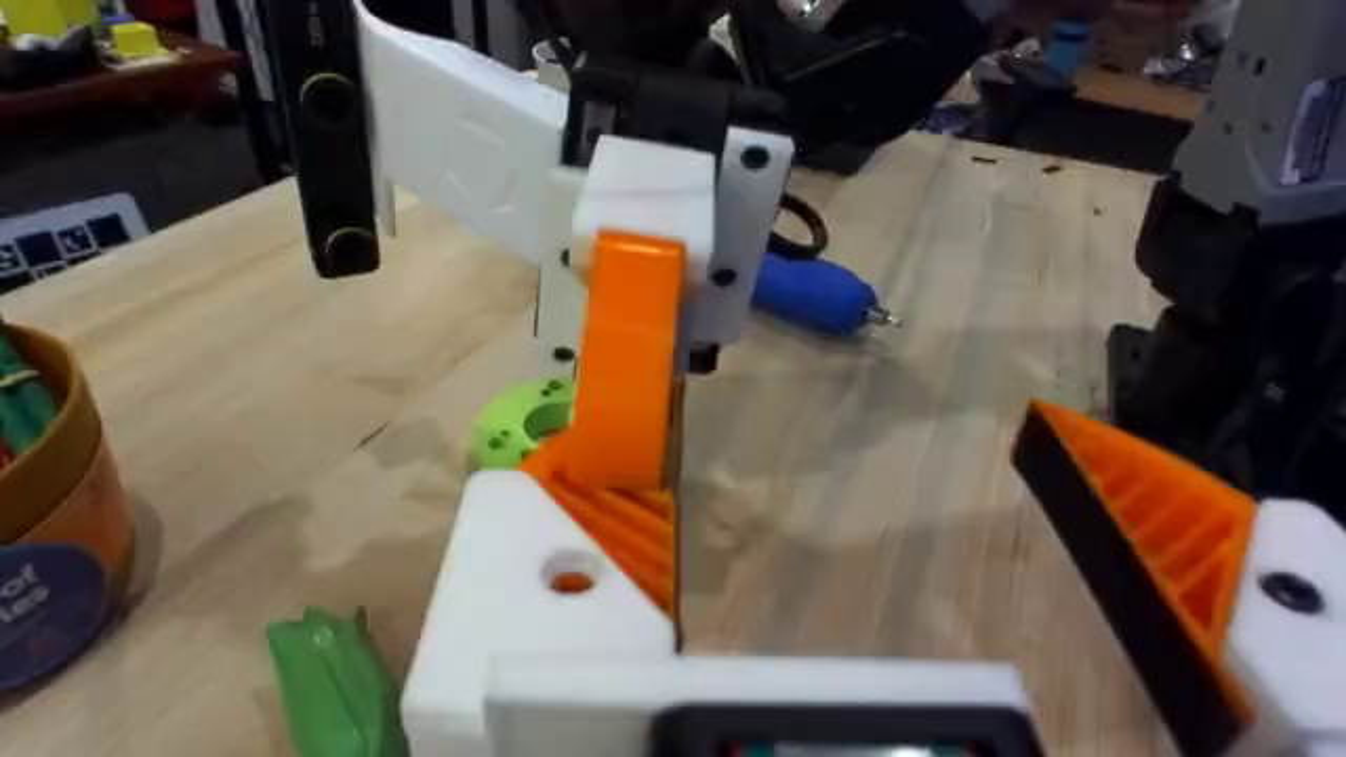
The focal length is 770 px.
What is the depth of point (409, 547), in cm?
36.5
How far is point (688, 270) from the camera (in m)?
0.17
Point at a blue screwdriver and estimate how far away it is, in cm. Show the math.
Location: (810, 293)
Edge pixels: (819, 331), (837, 266)
Apparent size = √((837 − 819)² + (331 − 266)²) = 67 px
Actual size ≈ 4.5 cm
Depth = focal length × actual size / apparent size = 770 × 4.5 / 67 = 51.7 cm
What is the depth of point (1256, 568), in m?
0.12
